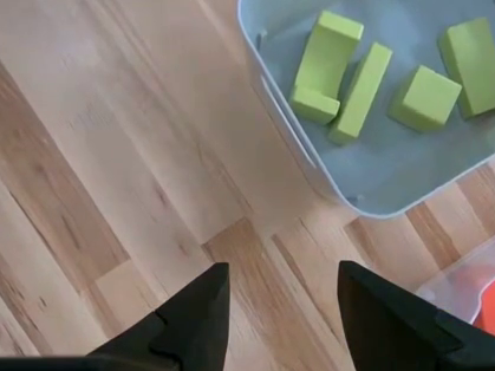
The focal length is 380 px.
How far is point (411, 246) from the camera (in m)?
0.277
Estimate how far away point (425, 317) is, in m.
0.071
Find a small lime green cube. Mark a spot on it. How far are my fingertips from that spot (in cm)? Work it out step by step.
Where the fingertips would meet: at (290, 276), depth ≈ 10.9 cm
Small lime green cube: at (425, 98), depth ≈ 24.0 cm
Ahead = object depth − fingertip depth = 24.0 − 10.9 = 13.1 cm
Right of the fingertips ≈ 9.8 cm
Down from the fingertips ≈ -9.0 cm
Straight-line distance = √(ahead² + right² + down²) = √(13.1² + 9.8² + (-9.0)²) = 18.7 cm
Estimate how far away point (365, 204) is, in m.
0.249
